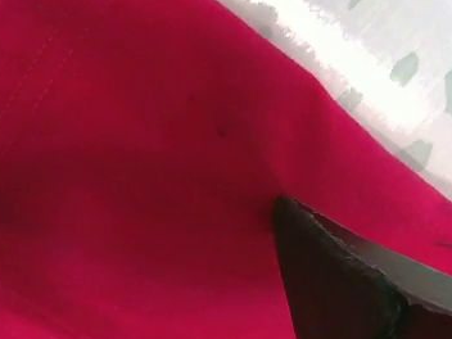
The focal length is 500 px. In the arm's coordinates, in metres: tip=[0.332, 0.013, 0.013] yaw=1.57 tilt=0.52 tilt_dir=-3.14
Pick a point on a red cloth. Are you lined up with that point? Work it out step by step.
Red cloth: at (126, 127)
Where the gripper would land: (125, 207)
Gap right in the image: about 0.000 m
Gap up in the image: about 0.026 m
Image right, in the arm's axes = (cos(yaw), sin(yaw)) = (cos(1.57), sin(1.57)) = (0.001, 1.000)
Image up, in the arm's axes = (-sin(yaw), cos(yaw)) = (-1.000, 0.001)
Move = gap right * image right + gap up * image up = 0.000 * (0.001, 1.000) + 0.026 * (-1.000, 0.001) = (-0.026, 0.000) m
New position = tip + move = (0.332, 0.013) + (-0.026, 0.000) = (0.306, 0.013) m
Length of the move = sqrt((-0.026)^2 + 0.000^2) = 0.026 m
Lined up (within 0.02 m)? 0.026 >= 0.02, so no
